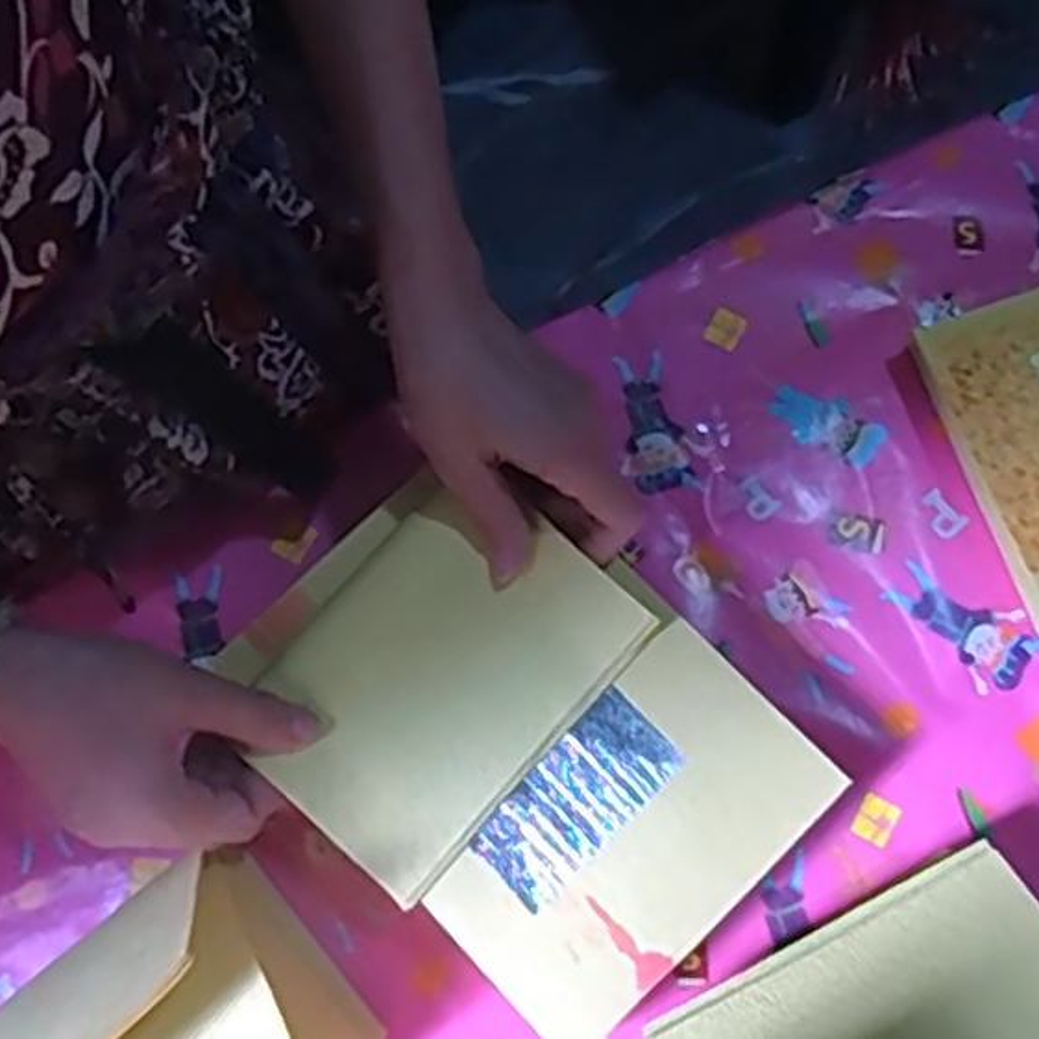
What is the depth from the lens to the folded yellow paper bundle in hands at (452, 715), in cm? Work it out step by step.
Edge pixels: (547, 526), (289, 802)
Physical span parallel to the image plane ≈ 16.2 cm
Apparent span = √((547 − 289)² + (802 − 526)²) = 378 px
Focal length ≈ 1130 px
Depth = focal length × physical span ÷ apparent span = 1130 × 16.2 ÷ 378 = 48.4 cm
